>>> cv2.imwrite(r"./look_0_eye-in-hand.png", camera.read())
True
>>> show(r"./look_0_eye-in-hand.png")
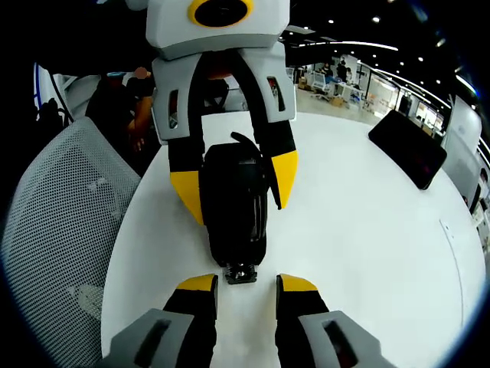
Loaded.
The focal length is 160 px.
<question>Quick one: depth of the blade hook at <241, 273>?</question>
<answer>12.2cm</answer>
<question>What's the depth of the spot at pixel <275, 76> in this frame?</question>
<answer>8.8cm</answer>
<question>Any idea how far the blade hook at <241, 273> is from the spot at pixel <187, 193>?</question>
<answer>7.7cm</answer>
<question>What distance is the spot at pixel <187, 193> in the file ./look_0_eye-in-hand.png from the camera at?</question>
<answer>11.0cm</answer>
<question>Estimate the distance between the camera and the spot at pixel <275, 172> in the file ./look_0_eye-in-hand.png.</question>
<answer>11.6cm</answer>
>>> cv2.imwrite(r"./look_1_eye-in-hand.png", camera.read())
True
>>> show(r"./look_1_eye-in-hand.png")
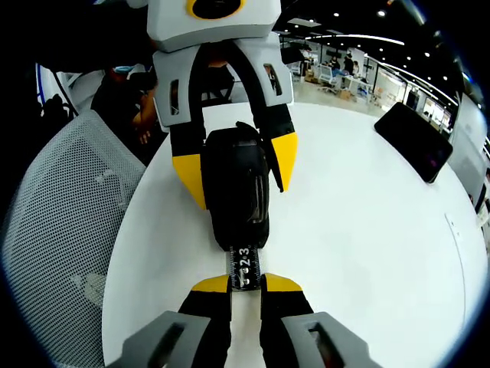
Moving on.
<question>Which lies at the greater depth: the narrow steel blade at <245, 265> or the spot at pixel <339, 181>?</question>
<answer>The spot at pixel <339, 181></answer>
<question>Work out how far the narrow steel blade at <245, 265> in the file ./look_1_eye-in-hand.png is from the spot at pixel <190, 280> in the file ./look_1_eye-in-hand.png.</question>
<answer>5.4cm</answer>
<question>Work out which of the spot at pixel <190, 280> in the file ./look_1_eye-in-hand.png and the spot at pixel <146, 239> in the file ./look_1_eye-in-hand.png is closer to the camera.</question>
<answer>The spot at pixel <190, 280> in the file ./look_1_eye-in-hand.png</answer>
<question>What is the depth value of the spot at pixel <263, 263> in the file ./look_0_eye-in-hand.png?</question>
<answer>14.2cm</answer>
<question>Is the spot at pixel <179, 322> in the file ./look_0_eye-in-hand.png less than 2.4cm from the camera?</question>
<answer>Nope</answer>
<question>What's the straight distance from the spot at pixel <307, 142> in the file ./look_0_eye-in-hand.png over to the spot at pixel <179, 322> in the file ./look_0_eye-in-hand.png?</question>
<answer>33.3cm</answer>
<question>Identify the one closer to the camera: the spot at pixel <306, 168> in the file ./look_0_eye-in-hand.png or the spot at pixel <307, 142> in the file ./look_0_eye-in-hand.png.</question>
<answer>The spot at pixel <306, 168> in the file ./look_0_eye-in-hand.png</answer>
